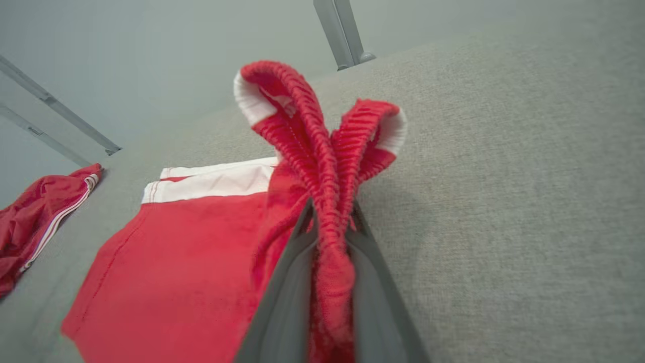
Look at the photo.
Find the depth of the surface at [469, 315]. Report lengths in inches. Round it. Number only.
4
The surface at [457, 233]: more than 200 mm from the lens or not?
no
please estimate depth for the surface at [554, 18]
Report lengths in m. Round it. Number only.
0.22
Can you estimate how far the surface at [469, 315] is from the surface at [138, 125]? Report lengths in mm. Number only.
1097
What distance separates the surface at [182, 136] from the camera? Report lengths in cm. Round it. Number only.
39
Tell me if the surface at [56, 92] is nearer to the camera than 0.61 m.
no
